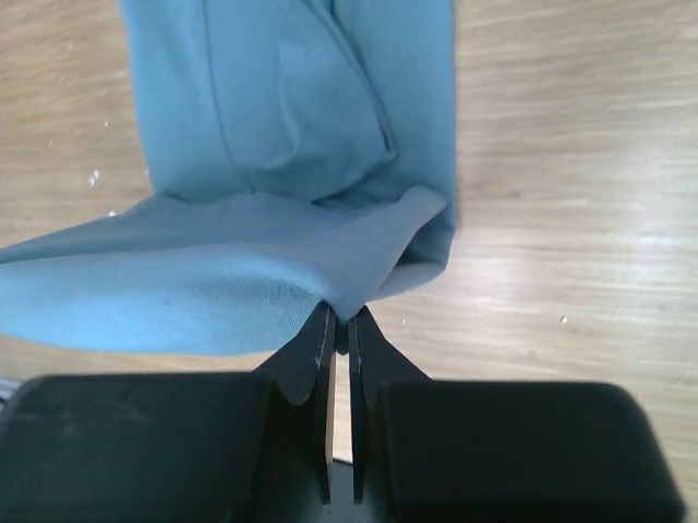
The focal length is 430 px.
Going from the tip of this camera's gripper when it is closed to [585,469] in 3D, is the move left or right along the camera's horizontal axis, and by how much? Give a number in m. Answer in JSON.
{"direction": "right", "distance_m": 0.020}

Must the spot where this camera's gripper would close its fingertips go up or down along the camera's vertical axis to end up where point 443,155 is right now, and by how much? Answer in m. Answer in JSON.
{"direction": "up", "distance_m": 0.088}

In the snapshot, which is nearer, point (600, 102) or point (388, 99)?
point (600, 102)

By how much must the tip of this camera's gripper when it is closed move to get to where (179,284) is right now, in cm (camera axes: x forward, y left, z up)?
(3.8, 7.2, 0.7)

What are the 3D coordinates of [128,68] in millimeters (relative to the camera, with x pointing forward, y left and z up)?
(359, 189, 164)

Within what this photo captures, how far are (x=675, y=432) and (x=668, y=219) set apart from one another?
144mm

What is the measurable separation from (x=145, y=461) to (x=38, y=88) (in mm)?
501

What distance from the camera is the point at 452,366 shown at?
12.86 inches

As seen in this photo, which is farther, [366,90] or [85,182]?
[85,182]

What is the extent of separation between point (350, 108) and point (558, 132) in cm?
13.3

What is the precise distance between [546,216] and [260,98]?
0.710ft

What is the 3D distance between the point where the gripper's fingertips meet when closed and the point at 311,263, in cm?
2.0

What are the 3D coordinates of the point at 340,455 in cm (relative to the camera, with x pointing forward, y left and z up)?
(39.3, 0.9, -18.0)

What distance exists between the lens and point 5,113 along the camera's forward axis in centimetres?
42.9

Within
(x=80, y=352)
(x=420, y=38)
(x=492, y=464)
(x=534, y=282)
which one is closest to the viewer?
(x=492, y=464)

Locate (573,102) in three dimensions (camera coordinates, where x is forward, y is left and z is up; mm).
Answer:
(251, -132, 94)

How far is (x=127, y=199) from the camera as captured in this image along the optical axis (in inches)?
15.80

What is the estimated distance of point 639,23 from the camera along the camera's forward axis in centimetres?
23.0

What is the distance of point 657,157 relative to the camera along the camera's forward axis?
24.3cm

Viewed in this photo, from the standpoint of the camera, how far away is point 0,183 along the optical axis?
462 mm

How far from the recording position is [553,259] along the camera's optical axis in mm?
279

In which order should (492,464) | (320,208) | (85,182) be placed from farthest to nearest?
(85,182) > (320,208) > (492,464)

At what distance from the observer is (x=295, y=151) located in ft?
1.000

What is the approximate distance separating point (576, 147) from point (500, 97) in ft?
0.182

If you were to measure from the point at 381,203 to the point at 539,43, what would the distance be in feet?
0.441

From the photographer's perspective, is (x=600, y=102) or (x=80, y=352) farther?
(x=80, y=352)

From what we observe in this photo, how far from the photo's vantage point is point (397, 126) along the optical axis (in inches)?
11.21
